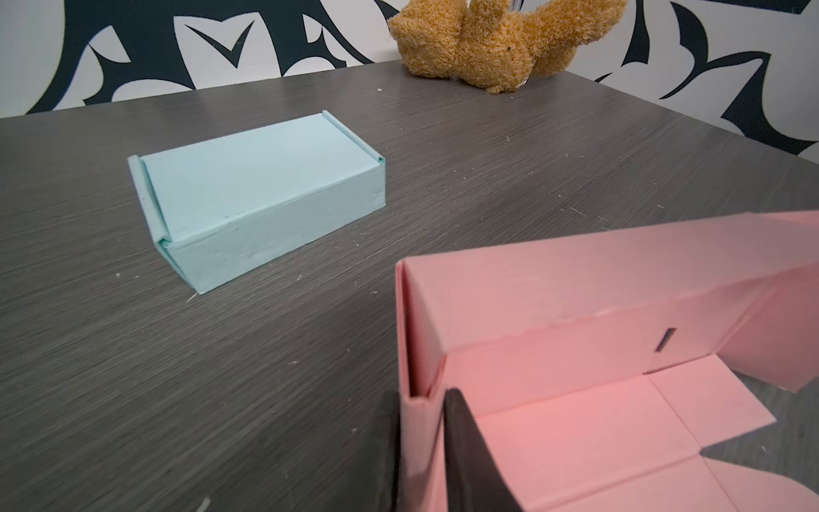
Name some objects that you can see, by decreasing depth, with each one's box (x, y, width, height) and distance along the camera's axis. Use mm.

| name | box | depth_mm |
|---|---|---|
| brown teddy bear | [388, 0, 240, 94] | 406 |
| light blue box | [128, 111, 258, 183] | 178 |

